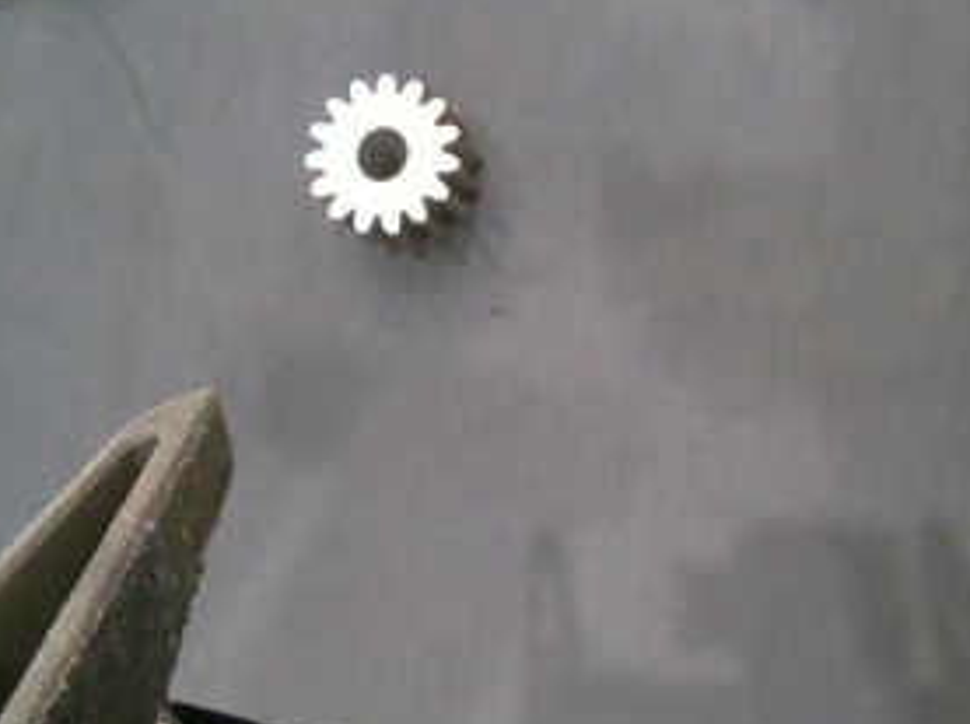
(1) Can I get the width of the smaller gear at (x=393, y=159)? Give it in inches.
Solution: 1.7 in
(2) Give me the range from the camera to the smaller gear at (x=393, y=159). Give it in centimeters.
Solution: 30.9 cm
